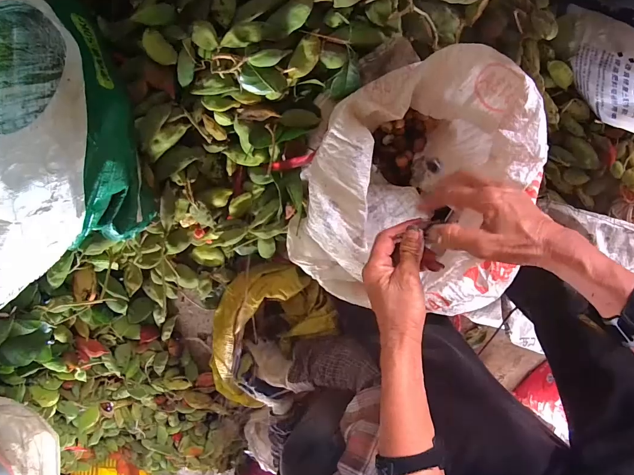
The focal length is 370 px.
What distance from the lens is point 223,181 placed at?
2.185 feet

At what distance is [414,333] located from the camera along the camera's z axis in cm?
33.2

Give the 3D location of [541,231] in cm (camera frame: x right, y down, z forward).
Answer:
(19.0, -1.1, 27.5)

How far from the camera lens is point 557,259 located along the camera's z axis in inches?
10.36

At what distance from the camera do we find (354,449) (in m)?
0.528

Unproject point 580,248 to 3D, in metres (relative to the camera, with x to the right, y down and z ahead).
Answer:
(0.217, 0.001, 0.252)

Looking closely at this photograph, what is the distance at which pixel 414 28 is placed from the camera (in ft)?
1.647

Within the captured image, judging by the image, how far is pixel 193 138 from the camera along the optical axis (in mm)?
594

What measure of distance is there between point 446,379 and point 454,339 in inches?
3.41

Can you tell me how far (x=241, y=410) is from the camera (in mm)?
1158

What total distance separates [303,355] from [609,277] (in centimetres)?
65.2

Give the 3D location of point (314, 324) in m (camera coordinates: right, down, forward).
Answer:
(-0.007, 0.194, 0.820)

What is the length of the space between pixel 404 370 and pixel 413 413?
0.043 metres

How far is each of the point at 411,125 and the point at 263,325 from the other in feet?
1.951

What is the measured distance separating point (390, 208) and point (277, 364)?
47.2cm

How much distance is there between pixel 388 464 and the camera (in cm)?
28.2

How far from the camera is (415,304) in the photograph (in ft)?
1.105

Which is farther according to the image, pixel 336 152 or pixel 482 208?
pixel 336 152

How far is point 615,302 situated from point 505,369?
117.1 cm
